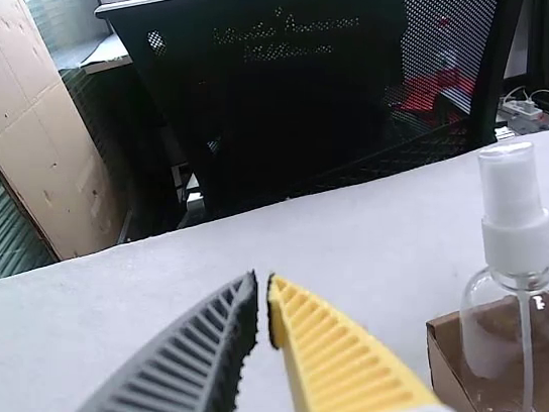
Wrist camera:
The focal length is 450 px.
* **depth to the topped bottle at pixel (515, 289):** 16 cm.
* **depth to pixel (350, 50):** 51 cm.
* **depth to pixel (409, 175):** 43 cm.
* **depth to pixel (8, 83):** 89 cm.
* **depth to pixel (445, 371):** 21 cm.
* **depth to pixel (534, 321):** 16 cm.
* **point-to-point distance the topped bottle at pixel (515, 289)–pixel (409, 175):** 28 cm.
* **foreground pick, pixel (538, 315) vs pixel (136, 133):** Pixel (538, 315).
